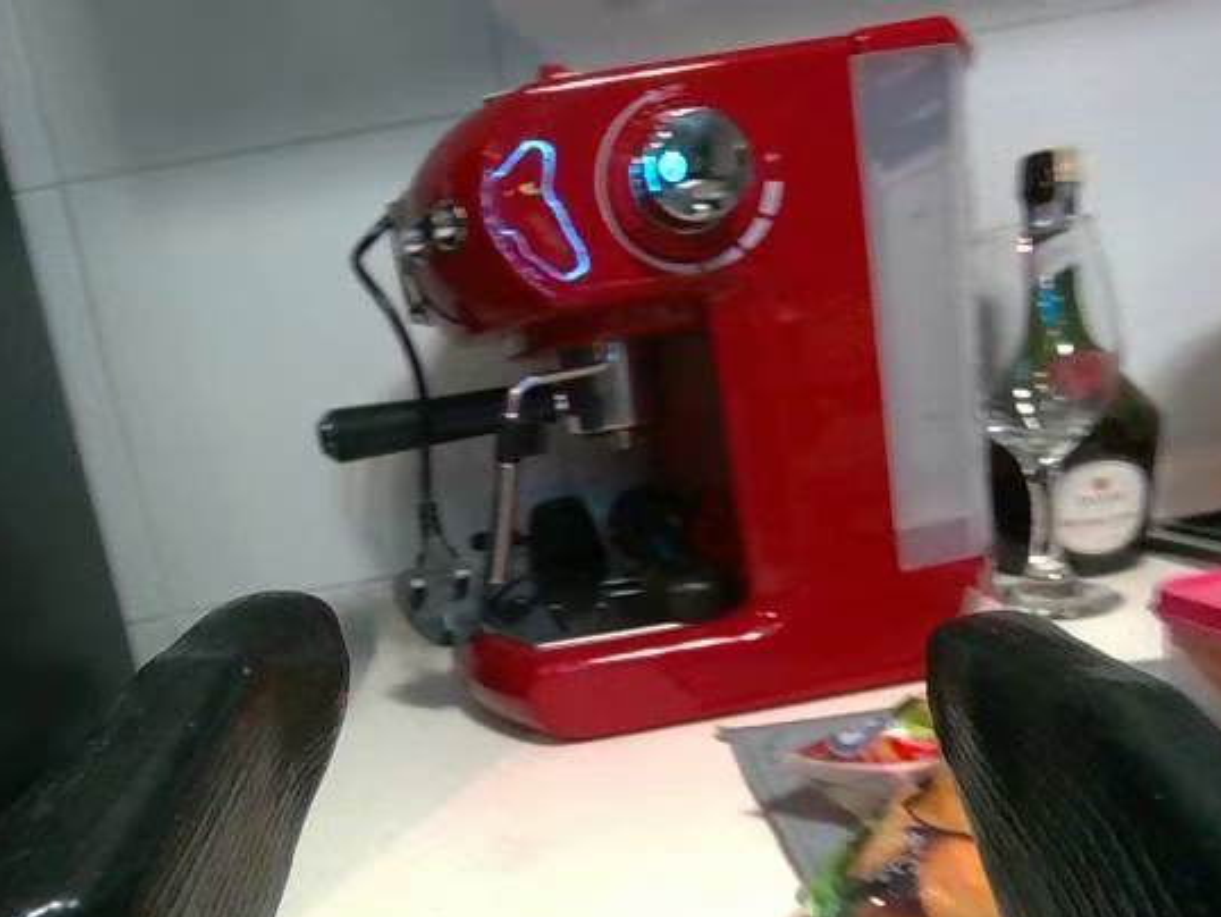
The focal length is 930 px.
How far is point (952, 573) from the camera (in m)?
0.412
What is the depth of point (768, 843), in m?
0.299
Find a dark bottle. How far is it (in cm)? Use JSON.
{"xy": [1108, 477], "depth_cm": 50.5}
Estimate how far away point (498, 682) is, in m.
0.432
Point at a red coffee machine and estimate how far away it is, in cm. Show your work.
Location: (709, 248)
Edges: (620, 71), (704, 717)
Apparent size = sqrt((704 - 620)**2 + (717 - 71)**2) = 651 px
Physical size ~ 27.4 cm
Depth = focal length * physical size / apparent size = 930 * 27.4 / 651 = 39.1 cm
